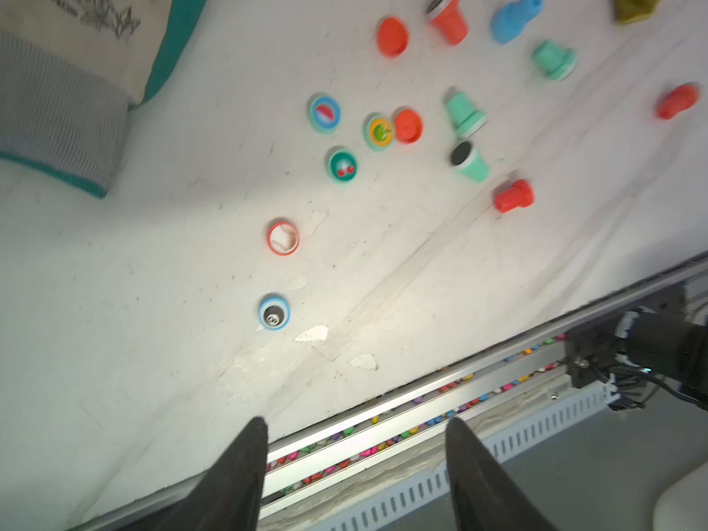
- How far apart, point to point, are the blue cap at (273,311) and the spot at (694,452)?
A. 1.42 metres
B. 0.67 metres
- B.
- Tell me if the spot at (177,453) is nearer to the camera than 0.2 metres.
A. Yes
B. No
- B.
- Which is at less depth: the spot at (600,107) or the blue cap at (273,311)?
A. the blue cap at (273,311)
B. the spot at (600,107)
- A.
